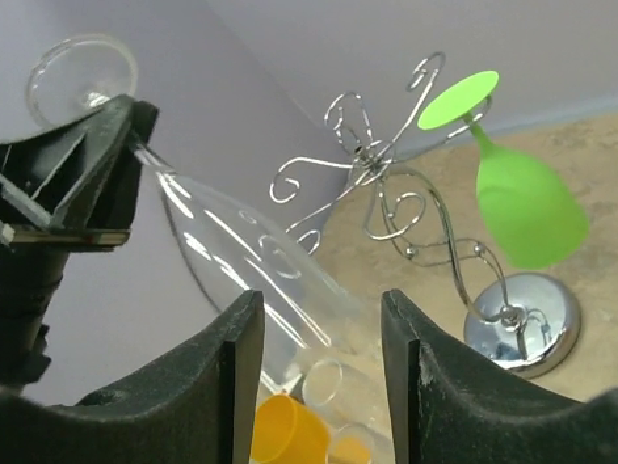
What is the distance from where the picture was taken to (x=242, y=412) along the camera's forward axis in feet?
0.35

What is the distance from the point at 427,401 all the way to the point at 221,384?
0.04 metres

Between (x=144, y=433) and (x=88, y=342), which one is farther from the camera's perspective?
(x=88, y=342)

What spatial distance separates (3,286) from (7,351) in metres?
0.06

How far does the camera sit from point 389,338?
0.12 metres

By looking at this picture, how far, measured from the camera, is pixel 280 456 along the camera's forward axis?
56.9 centimetres

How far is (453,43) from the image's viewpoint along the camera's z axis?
0.84 meters

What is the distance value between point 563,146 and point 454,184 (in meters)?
0.19

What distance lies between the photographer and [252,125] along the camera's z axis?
1081 millimetres

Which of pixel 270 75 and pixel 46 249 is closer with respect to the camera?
pixel 46 249

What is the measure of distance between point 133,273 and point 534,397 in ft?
2.97

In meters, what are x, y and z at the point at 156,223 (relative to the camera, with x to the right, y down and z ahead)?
(-0.275, -0.015, 0.941)

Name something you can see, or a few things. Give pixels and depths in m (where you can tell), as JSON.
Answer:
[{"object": "rack", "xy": [396, 186], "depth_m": 1.026}, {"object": "bowl", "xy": [246, 252]}]

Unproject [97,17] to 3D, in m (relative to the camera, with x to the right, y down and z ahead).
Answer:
(-0.362, -0.368, 0.898)

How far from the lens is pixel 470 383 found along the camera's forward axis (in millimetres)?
79

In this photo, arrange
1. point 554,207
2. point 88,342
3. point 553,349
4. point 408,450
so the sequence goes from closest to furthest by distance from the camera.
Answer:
point 408,450 < point 554,207 < point 553,349 < point 88,342

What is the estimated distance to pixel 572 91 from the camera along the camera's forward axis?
2.634 feet

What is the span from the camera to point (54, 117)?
0.978 ft
